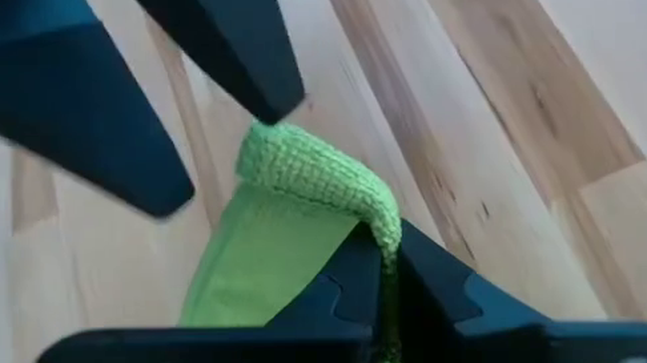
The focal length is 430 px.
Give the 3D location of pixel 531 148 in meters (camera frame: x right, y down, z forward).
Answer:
(0.088, -0.014, 0.177)

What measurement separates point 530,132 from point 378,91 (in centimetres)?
7.0

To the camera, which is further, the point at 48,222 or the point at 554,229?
the point at 48,222

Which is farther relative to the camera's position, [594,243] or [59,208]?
[59,208]

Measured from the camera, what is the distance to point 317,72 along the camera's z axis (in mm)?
215

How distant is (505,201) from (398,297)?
10.9cm

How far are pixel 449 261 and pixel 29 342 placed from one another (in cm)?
24.1

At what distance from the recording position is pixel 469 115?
0.188 metres

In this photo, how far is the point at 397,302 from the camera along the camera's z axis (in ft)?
0.290

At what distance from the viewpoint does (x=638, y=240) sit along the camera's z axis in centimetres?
15.9

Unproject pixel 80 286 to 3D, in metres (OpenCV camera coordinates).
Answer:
(-0.125, 0.054, 0.229)

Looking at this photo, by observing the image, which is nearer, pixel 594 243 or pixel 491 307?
pixel 491 307

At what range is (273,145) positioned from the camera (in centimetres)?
10.5

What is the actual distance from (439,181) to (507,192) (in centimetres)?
2.8

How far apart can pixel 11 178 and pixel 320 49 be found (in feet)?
0.651

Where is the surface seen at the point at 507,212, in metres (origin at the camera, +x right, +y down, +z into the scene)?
(0.076, 0.013, 0.175)

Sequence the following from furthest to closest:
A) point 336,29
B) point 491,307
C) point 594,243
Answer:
point 336,29, point 594,243, point 491,307

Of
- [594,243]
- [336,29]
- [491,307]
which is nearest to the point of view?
[491,307]

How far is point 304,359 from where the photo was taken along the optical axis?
3.6 cm

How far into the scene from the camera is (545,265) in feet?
0.548

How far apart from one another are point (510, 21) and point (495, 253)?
0.105 meters

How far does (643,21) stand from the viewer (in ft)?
0.571

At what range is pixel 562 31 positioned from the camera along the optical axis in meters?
0.183
